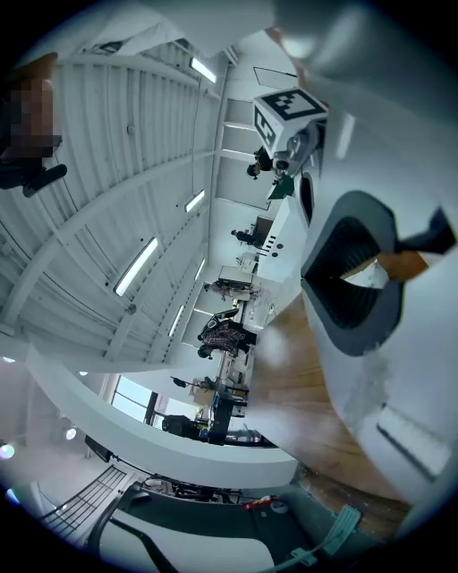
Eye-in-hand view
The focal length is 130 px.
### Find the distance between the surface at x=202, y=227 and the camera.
The surface at x=202, y=227 sits about 16.8 ft away.

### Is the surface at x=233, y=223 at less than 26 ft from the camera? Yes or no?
Yes

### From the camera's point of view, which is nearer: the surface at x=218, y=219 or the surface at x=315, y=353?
The surface at x=315, y=353, I think.

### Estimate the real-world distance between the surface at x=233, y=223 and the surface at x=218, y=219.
My estimate is 1.9 ft.

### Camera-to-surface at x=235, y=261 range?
Its depth is about 17.7 ft.

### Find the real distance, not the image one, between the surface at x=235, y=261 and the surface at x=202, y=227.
About 6.3 ft, straight-line.

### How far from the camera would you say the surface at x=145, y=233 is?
I'd say 7.4 ft.

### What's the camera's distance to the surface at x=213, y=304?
16.3 ft from the camera.

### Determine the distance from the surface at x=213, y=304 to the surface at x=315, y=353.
Somewhere around 15.6 ft.

